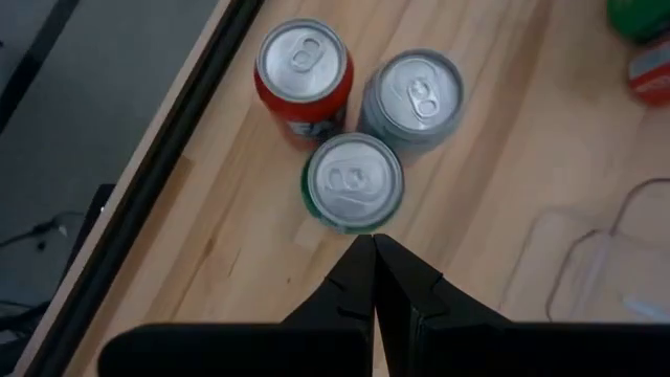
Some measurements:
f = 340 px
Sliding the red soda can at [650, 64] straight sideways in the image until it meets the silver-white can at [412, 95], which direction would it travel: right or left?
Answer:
left
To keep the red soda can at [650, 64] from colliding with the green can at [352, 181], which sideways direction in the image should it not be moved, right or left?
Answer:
left
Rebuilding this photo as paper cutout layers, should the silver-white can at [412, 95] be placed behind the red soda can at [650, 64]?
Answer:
no
